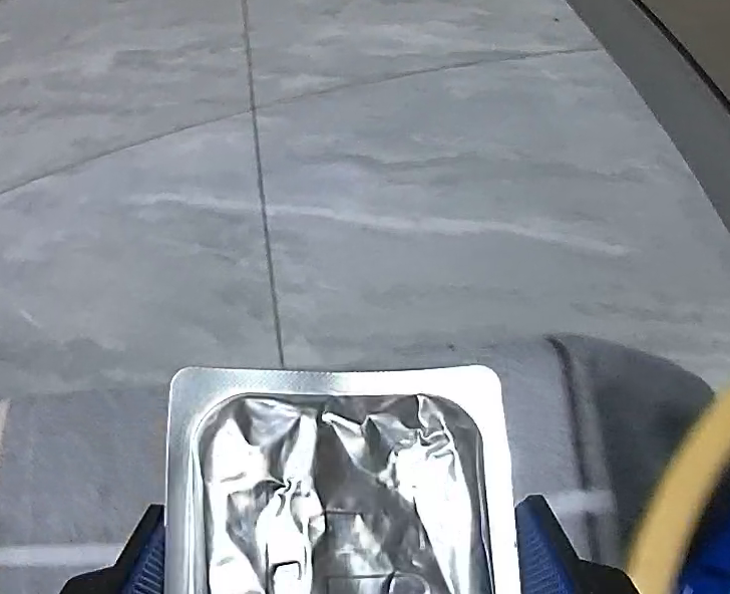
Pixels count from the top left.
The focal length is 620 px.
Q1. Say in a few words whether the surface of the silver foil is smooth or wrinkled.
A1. Wrinkled and creased

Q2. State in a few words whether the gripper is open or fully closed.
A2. Partly open, around an object

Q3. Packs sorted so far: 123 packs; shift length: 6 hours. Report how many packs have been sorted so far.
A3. So far, 123 packs have been sorted.

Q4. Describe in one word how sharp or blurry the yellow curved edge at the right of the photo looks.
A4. Blurry

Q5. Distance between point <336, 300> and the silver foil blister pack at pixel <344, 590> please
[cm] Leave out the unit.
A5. 45.0

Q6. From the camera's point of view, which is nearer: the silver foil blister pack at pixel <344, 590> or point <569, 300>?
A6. silver foil blister pack at pixel <344, 590>

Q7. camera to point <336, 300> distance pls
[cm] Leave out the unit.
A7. 54.4

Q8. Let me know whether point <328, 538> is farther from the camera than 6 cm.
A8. yes

